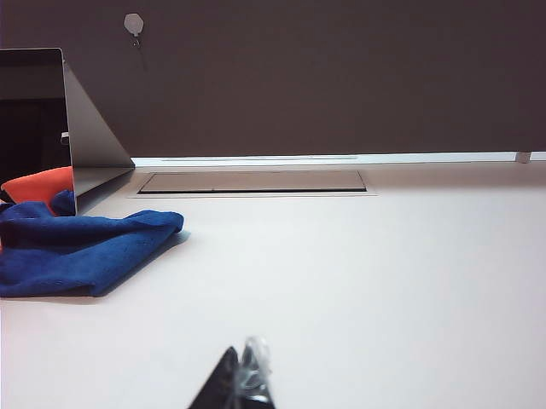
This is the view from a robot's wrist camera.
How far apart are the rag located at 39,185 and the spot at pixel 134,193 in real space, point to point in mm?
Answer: 136 millimeters
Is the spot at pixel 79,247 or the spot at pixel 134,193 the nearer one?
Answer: the spot at pixel 79,247
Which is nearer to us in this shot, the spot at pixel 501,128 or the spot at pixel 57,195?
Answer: the spot at pixel 57,195
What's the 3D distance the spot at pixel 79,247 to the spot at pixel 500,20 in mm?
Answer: 705 millimeters
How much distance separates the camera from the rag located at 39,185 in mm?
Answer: 596 millimeters
